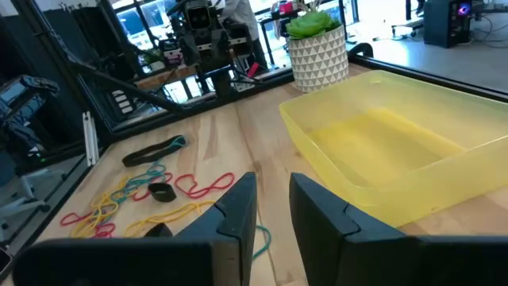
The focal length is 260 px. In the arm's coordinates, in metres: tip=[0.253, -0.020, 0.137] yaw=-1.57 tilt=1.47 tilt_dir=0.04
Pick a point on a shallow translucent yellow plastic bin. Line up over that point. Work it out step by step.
Shallow translucent yellow plastic bin: at (399, 138)
Spot straight below the gripper: below the image
Offset right in the image ~ 0.154 m
Offset up in the image ~ 0.239 m
Image right, in the arm's axes = (cos(yaw), sin(yaw)) = (cos(-1.57), sin(-1.57)) = (0.001, -1.000)
Image up, in the arm's axes = (-sin(yaw), cos(yaw)) = (1.000, 0.001)
Move = offset right * image right + offset up * image up = 0.154 * (0.001, -1.000) + 0.239 * (1.000, 0.001) = (0.239, -0.154) m
Goal = tip + move = (0.253, -0.020) + (0.239, -0.154) = (0.492, -0.174) m
Distance to move = sqrt(0.239**2 + (-0.154)**2) = 0.284 m
Lined up before the move (within 0.02 m)? 0.284 >= 0.02, so no
